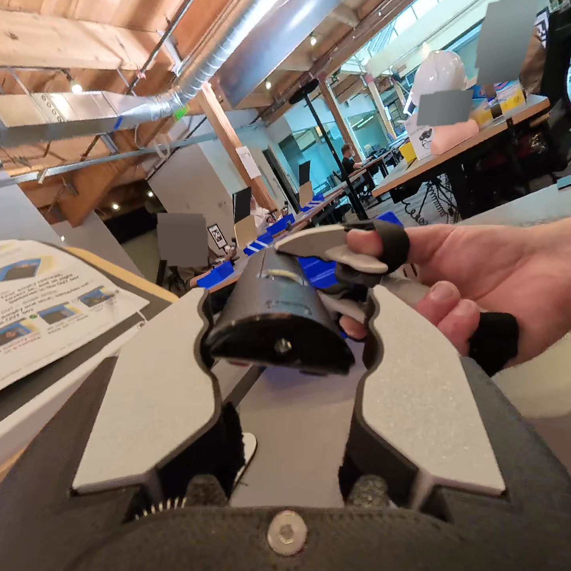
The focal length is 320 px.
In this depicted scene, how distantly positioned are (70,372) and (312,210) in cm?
328.1

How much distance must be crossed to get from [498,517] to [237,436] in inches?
14.25

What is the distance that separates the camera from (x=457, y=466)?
59mm

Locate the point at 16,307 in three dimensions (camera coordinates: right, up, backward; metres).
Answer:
(-0.274, -0.024, -0.326)

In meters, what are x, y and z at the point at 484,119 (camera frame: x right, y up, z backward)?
(0.899, 0.734, -1.509)

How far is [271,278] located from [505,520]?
0.318 feet

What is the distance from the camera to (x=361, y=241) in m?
0.224

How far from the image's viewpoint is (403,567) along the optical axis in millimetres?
42

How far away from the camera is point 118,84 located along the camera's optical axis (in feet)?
13.871

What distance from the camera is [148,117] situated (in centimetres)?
411.0

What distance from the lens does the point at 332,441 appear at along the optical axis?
0.288 m

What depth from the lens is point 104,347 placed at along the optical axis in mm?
287

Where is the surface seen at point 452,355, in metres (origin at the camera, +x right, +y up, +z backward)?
(0.047, -0.020, -0.087)

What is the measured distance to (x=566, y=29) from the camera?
1.607 metres

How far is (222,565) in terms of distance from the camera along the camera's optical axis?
0.042 meters

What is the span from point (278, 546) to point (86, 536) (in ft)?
0.104

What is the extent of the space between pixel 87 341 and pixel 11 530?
0.986ft
